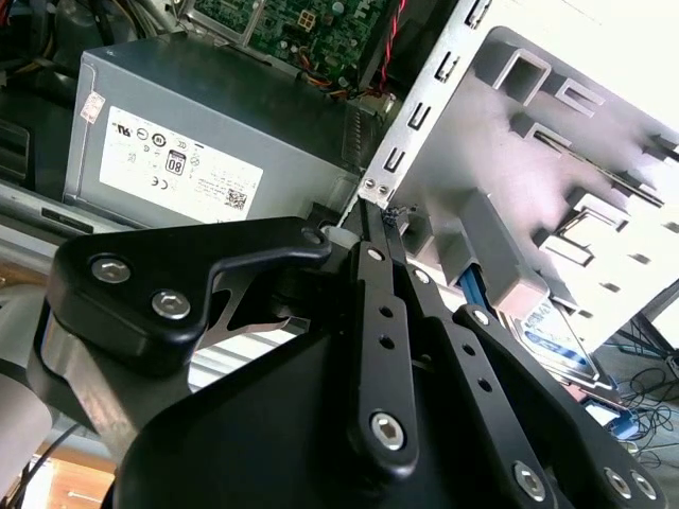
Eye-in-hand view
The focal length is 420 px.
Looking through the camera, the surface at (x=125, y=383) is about 7 centimeters away.
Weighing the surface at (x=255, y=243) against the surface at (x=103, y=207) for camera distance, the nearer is the surface at (x=255, y=243).
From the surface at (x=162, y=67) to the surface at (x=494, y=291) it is 23 centimeters.
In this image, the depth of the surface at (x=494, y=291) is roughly 27 centimeters.
